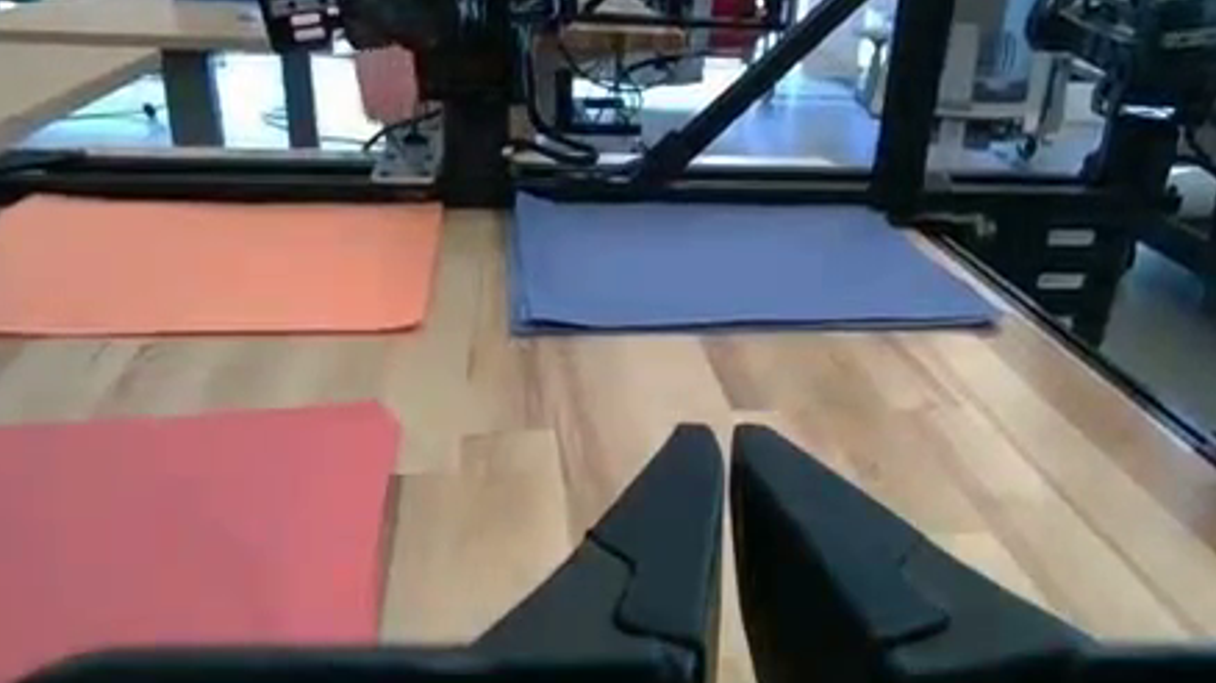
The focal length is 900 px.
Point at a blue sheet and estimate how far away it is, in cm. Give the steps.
Position in the image: (628, 267)
Endpoints: (512, 263), (936, 263)
Size in pixels = 936 - 512 = 424 px
Physical size ≈ 32.8 cm
Depth = focal length × physical size / size in pixels = 900 × 32.8 / 424 = 69.6 cm
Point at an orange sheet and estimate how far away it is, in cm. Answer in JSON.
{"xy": [79, 267], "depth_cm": 59.7}
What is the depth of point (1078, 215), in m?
0.879
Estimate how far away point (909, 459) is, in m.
0.425
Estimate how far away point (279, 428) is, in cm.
41.7
